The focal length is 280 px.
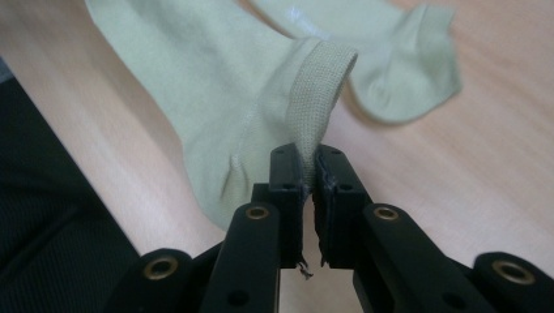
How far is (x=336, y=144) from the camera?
179 mm

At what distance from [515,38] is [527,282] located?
219 millimetres

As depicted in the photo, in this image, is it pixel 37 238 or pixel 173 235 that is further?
pixel 37 238

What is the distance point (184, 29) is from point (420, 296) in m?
0.16

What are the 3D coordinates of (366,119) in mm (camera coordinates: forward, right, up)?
(184, 59, 25)

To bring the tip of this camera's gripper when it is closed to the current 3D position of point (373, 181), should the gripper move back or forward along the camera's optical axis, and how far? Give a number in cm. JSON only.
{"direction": "forward", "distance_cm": 5.8}

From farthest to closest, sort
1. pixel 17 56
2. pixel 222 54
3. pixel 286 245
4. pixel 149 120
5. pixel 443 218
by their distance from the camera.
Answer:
pixel 17 56 → pixel 149 120 → pixel 443 218 → pixel 222 54 → pixel 286 245

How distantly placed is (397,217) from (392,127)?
125 mm

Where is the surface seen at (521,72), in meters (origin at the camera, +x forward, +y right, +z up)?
(0.190, 0.166, 0.057)

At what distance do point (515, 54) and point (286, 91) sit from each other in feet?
0.62

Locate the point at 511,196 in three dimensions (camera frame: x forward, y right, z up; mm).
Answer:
(163, 137, -23)

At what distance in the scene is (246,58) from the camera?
136mm

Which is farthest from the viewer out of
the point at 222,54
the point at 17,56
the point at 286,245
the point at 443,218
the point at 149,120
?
the point at 17,56

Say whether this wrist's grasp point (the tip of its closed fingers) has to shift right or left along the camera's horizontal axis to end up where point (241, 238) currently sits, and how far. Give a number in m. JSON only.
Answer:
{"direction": "left", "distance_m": 0.017}

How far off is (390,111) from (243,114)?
0.348 feet

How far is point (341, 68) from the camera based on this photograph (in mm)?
101

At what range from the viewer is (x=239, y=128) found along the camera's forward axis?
12.6 cm

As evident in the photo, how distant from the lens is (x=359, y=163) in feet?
0.57

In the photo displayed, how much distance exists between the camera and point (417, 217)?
6.38 inches

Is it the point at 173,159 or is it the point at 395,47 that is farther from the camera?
the point at 395,47

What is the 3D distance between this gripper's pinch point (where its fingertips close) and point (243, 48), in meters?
0.07

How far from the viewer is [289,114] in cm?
10.7

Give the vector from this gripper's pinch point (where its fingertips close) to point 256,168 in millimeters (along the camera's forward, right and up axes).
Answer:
(5, -17, 3)

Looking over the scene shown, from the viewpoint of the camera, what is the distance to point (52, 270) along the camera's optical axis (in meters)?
0.18

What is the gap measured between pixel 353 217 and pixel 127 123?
17.2 centimetres

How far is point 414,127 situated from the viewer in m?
0.18

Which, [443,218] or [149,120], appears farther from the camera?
[149,120]
